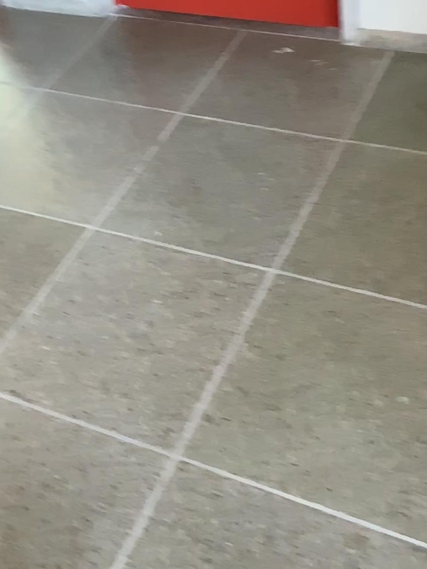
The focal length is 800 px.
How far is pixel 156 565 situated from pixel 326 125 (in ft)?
5.57

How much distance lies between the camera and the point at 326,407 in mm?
2175

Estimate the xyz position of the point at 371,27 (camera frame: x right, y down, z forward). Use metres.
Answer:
(0.66, -1.07, 3.22)

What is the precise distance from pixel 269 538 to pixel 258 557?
0.17 ft

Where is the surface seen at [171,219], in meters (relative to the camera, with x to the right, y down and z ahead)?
(-0.14, -0.22, 2.76)

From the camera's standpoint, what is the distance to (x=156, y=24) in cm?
366

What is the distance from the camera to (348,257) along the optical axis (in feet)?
8.23

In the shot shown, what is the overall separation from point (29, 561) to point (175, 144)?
1.60m

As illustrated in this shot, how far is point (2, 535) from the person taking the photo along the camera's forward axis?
2072 mm

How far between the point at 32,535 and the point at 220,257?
100 cm

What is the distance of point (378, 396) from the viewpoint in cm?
217

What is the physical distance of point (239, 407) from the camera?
222 centimetres

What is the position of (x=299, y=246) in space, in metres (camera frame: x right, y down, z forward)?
(0.28, -0.12, 2.58)

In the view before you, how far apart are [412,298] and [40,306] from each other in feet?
3.82

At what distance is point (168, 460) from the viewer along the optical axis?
7.05 feet

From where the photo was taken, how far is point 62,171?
3.04m

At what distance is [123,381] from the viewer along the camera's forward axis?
7.68 feet

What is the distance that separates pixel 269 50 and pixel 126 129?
743 millimetres
